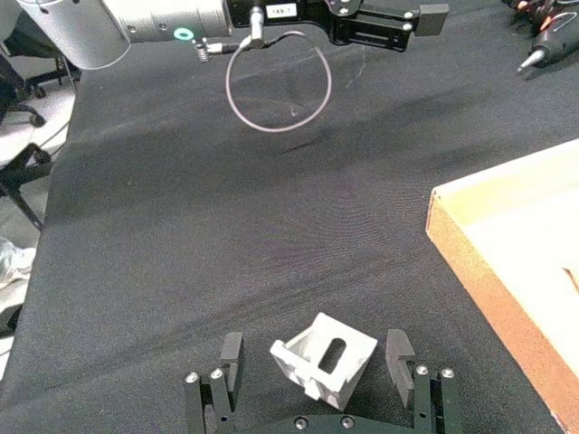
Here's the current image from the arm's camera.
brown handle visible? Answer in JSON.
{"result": false}
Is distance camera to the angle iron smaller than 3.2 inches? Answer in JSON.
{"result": false}
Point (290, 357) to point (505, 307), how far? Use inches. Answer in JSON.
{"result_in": 4.1}
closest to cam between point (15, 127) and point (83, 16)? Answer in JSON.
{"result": "point (83, 16)"}
